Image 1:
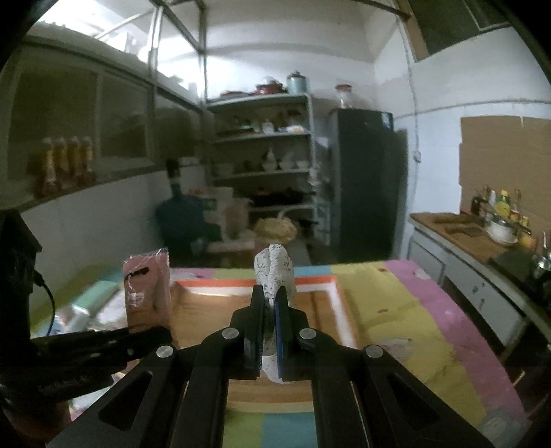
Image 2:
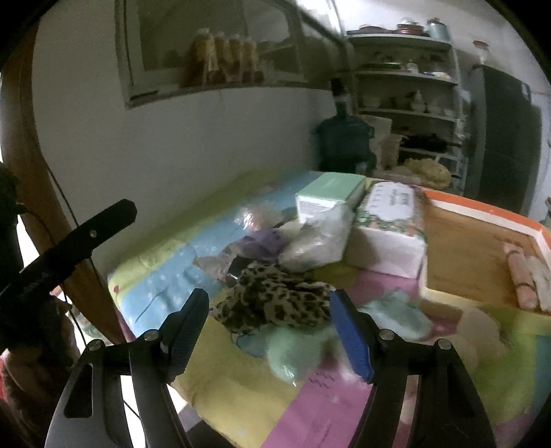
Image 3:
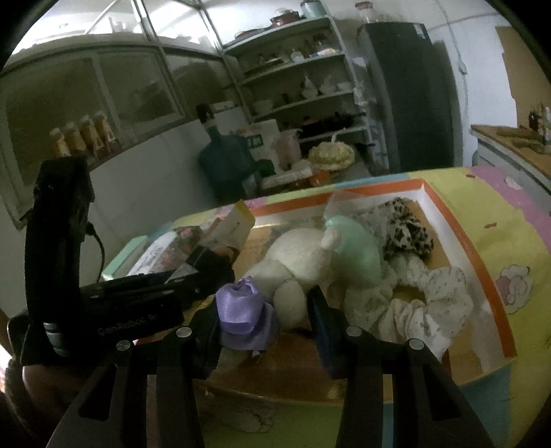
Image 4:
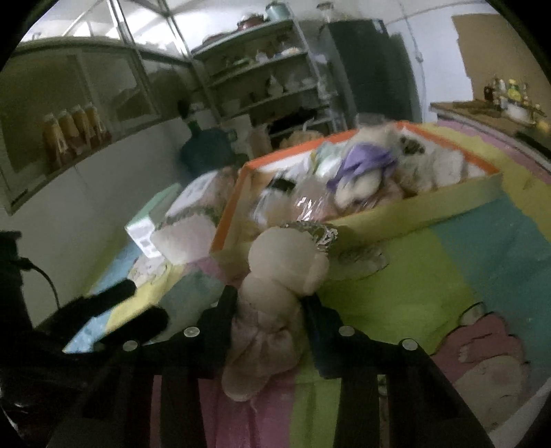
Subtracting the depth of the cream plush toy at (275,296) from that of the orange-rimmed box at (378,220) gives 0.04m.
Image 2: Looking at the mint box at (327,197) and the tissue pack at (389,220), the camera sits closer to the tissue pack.
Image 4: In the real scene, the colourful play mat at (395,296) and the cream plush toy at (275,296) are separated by 0.08m, point to point.
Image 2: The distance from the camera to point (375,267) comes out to 0.20m.
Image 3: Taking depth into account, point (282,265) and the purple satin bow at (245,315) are 0.04m apart.
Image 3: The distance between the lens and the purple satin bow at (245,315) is 0.08m.
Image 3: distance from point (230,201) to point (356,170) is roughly 0.67m
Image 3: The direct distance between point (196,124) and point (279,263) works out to 1.14m.
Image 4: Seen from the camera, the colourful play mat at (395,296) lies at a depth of 0.12m.
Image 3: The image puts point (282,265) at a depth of 0.11m.
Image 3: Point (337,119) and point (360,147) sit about 0.33m from each other.
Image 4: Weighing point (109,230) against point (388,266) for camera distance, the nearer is point (388,266).
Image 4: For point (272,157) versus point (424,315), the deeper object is point (272,157).
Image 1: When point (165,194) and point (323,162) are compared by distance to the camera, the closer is point (165,194).
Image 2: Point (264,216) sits 0.30m from the camera.
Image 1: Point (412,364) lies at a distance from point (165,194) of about 1.29m.
